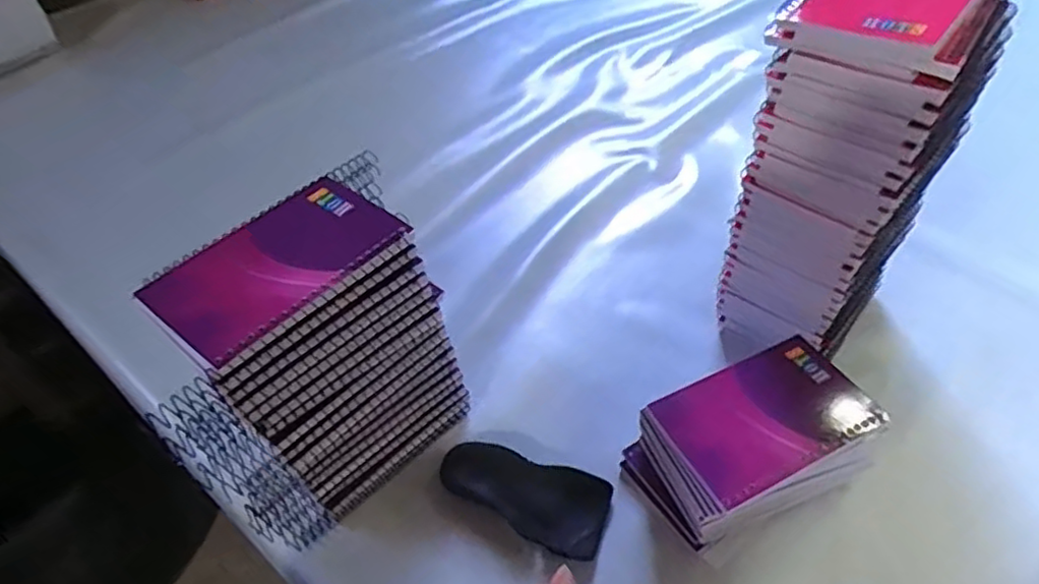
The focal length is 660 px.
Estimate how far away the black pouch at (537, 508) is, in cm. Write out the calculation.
Endpoints: (439, 469), (607, 524)
Physical span ≈ 12.2 cm
Span in the image = √((607 − 439)² + (524 − 469)²) = 177 px
Depth = focal length × physical span / span in the image = 660 × 12.2 / 177 = 45.5 cm
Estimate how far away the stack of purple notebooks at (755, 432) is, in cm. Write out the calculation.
Endpoints: (649, 500), (862, 388)
Physical span ≈ 16.0 cm
Span in the image = √((862 − 649)² + (500 − 388)²) = 241 px
Depth = focal length × physical span / span in the image = 660 × 16.0 / 241 = 43.8 cm
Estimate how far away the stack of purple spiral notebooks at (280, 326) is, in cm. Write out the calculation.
Endpoints: (169, 446), (441, 288)
Physical span ≈ 20.1 cm
Span in the image = √((441 − 169)² + (446 − 288)²) = 315 px
Depth = focal length × physical span / span in the image = 660 × 20.1 / 315 = 42.1 cm
